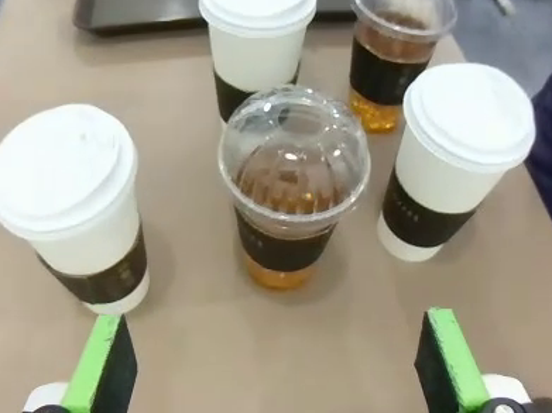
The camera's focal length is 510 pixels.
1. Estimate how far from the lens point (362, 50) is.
42.3 centimetres
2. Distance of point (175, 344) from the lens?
37.9 centimetres
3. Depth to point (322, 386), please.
36.8 centimetres
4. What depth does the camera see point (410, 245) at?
40.9 centimetres
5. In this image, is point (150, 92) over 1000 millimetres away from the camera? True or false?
False
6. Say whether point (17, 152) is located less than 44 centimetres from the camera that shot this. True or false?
True
